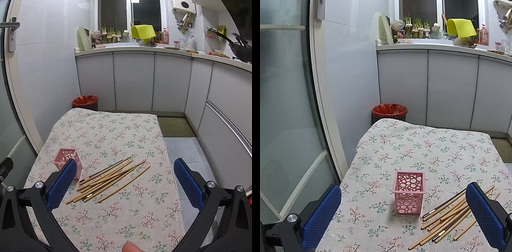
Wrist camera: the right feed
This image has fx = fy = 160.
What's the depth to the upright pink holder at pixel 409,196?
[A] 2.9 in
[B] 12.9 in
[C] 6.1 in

B

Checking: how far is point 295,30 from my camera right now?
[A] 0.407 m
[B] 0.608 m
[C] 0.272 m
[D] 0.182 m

C

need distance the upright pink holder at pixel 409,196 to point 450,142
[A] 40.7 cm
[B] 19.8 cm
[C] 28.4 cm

A

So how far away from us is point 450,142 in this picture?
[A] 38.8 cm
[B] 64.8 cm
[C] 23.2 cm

B

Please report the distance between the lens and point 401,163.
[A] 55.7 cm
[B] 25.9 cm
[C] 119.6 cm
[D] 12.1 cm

A

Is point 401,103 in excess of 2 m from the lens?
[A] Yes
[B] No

B

